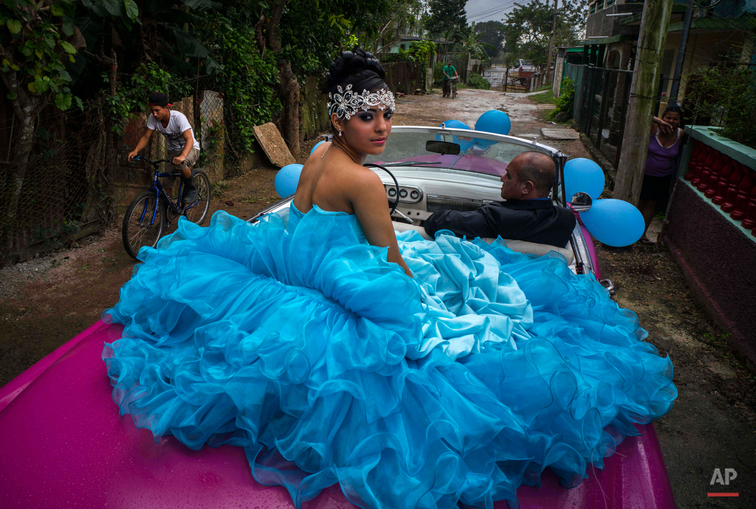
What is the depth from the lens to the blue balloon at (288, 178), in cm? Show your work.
Opposite edges: (292, 163), (282, 198)
True size parallel to the image plane ~ 32.2 cm
Size in pixels = sqrt((292 - 282)**2 + (198 - 163)**2) = 36 px
Focal length ~ 480 px
Distance = focal length * true size / size in pixels = 480 * 32.2 / 36 = 429.3 cm
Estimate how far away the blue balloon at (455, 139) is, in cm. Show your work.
Opposite edges: (439, 126), (474, 143)
True size parallel to the image plane ~ 30.2 cm
Size in pixels = sqrt((474 - 439)**2 + (143 - 126)**2) = 39 px
Distance = focal length * true size / size in pixels = 480 * 30.2 / 39 = 371.7 cm
